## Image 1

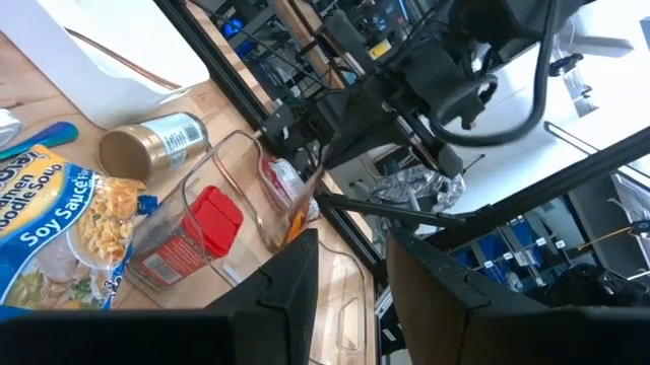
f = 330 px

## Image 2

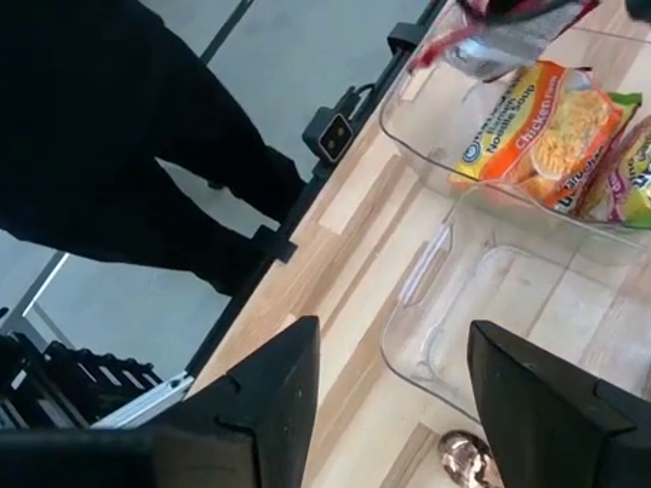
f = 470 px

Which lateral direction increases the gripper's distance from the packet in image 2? left
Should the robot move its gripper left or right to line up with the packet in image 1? left
